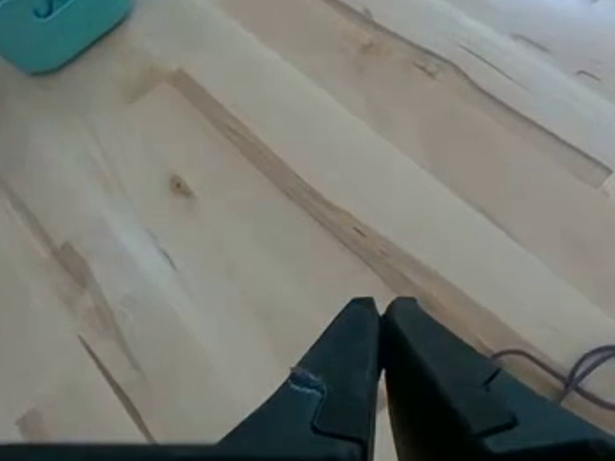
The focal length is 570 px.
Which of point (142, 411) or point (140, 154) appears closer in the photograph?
point (142, 411)

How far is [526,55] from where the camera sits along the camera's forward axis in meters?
0.290

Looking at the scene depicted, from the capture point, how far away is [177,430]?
0.245 metres

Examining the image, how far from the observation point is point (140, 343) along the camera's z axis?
0.266m

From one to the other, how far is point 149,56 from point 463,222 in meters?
0.216

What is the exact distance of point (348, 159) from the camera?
0.937ft

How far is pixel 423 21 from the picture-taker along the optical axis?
0.315 m

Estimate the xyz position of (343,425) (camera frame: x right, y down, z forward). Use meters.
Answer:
(0.004, 0.021, 0.061)

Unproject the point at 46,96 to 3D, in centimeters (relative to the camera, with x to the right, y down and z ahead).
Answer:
(-15.9, -8.2, 35.2)

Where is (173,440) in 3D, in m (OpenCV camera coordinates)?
(-0.057, 0.090, 0.243)

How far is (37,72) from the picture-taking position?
355 mm

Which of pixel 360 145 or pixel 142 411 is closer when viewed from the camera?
pixel 142 411

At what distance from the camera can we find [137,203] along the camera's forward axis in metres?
0.302

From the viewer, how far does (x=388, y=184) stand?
275 mm

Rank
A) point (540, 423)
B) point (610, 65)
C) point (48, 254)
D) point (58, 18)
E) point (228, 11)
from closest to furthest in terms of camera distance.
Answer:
point (540, 423) < point (610, 65) < point (48, 254) < point (58, 18) < point (228, 11)

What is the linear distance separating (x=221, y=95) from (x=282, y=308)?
13.4 cm

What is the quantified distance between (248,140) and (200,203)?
0.043 metres

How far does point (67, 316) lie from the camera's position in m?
0.281

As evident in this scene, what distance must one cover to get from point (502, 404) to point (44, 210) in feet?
0.981

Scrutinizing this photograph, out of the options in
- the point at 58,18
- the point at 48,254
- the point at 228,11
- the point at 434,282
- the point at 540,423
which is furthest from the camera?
the point at 228,11

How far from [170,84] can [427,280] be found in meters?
0.191

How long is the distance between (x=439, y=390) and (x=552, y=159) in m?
0.222
